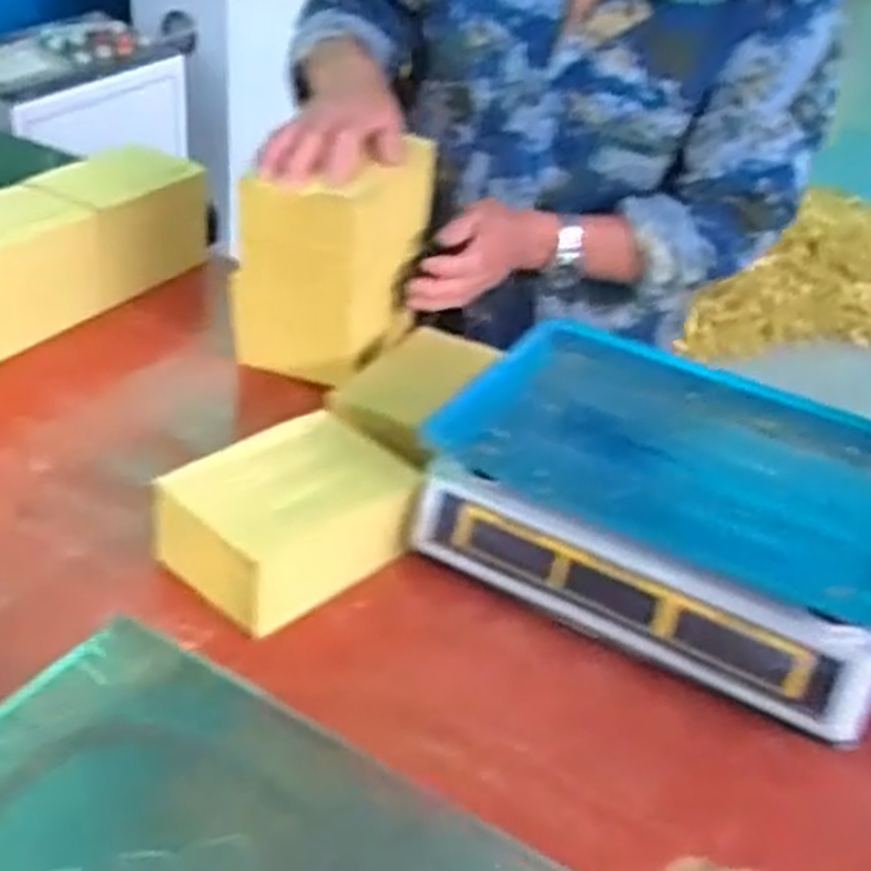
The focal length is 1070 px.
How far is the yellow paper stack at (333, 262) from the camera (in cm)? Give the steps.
Endpoints: (431, 141), (241, 363)
Actual span ≈ 27.8 cm
Apparent span = √((431 - 241)² + (363 - 141)²) = 292 px
Distance = focal length × actual span / apparent span = 1070 × 27.8 / 292 = 101.9 cm
